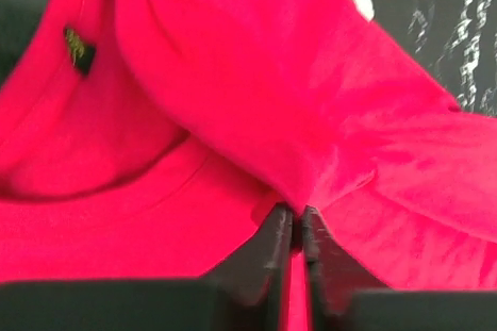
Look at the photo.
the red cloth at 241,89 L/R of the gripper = left
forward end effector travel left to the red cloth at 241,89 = 9.2 centimeters
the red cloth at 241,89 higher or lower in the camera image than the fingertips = higher
